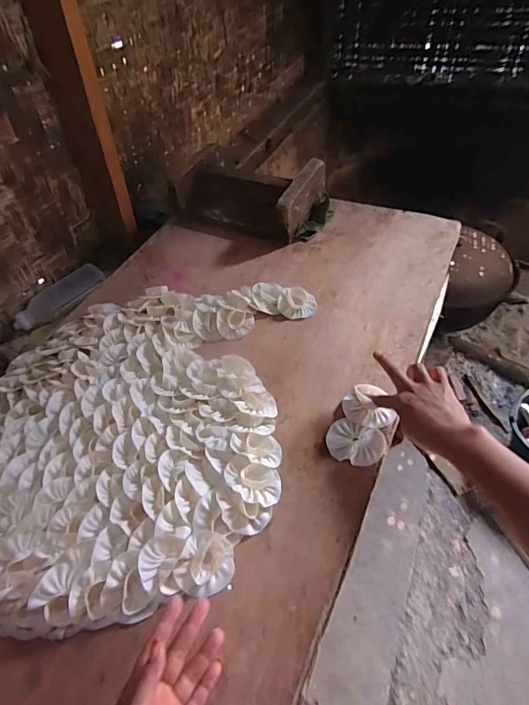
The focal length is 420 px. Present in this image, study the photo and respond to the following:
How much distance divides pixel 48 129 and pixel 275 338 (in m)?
0.655

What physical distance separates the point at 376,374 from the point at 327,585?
1.074 feet

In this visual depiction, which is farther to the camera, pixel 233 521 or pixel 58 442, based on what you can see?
pixel 58 442

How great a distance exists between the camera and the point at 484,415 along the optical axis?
1.744 metres

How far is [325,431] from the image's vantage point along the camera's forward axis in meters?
0.632

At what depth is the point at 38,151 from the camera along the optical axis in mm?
861

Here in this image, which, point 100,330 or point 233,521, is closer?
point 233,521

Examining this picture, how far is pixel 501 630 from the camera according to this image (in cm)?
124.3

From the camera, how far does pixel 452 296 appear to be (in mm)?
1602

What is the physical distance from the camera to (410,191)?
2084 millimetres

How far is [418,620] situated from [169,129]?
5.280ft

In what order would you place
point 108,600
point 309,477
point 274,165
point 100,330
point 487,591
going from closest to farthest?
point 108,600
point 309,477
point 100,330
point 487,591
point 274,165

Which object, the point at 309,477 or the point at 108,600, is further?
the point at 309,477

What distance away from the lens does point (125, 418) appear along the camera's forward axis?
63.3cm

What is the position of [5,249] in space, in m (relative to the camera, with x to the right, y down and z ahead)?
(-0.548, -0.218, 0.865)

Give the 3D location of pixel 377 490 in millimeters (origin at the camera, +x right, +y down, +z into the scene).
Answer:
(403, 495, 1538)

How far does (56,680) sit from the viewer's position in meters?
0.449

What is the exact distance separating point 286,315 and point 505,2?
1632 mm

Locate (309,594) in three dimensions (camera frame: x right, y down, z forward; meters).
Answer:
(0.051, 0.279, 0.489)

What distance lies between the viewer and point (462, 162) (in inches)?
75.38

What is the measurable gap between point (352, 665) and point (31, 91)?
1619mm

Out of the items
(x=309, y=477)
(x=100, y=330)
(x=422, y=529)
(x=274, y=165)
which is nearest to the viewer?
(x=309, y=477)

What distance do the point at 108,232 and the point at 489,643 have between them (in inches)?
60.50
